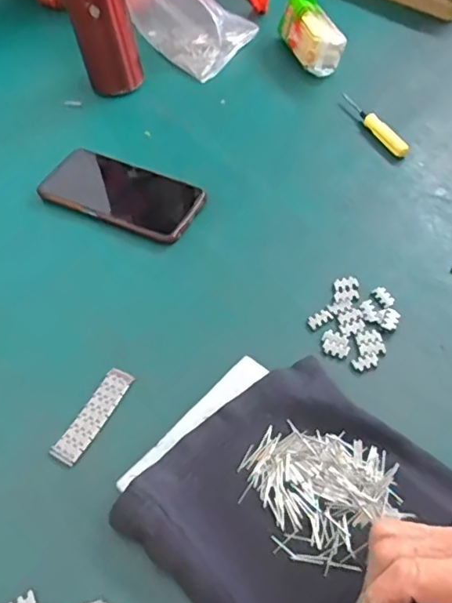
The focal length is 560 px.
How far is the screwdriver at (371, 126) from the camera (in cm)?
63.9
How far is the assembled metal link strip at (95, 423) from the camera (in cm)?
43.6
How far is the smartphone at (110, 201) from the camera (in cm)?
57.3
